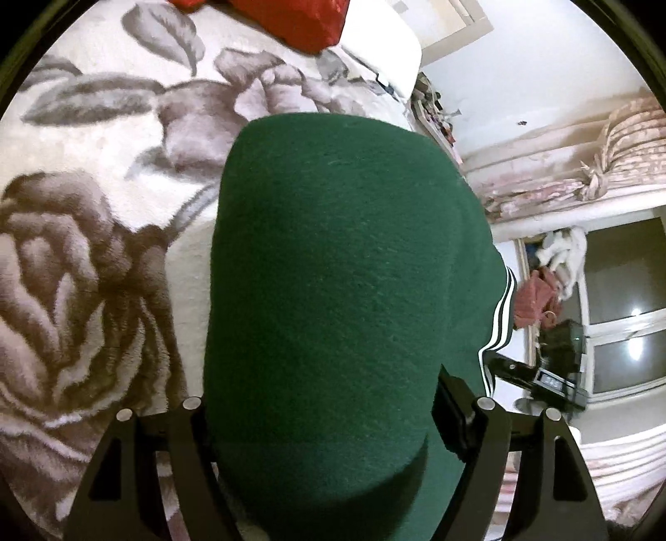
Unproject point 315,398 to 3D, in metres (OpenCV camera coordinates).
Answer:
(-0.005, 0.031, 0.064)

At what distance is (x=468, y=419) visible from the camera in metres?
0.072

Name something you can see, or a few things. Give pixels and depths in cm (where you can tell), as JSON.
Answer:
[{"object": "cream blanket", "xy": [95, 258]}, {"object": "green garment", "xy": [333, 258], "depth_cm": 6.7}, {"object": "window", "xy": [624, 316]}]

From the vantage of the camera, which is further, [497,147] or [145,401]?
[497,147]

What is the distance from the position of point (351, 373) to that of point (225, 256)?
0.052 metres

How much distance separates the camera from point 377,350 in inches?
2.67

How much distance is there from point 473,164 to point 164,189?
161.8 centimetres

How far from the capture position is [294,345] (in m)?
0.067

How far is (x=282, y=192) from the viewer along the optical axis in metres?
0.070

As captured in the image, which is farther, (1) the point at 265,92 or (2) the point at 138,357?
(1) the point at 265,92

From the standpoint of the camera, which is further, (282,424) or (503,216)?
(503,216)

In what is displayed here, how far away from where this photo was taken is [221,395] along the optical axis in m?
0.070

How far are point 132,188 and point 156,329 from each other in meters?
0.135

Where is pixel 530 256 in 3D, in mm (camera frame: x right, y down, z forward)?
(1097, -153, 1130)

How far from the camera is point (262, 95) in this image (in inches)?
12.28

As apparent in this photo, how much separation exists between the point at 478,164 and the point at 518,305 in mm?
859

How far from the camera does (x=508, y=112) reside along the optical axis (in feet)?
3.348

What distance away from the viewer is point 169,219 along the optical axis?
0.205m
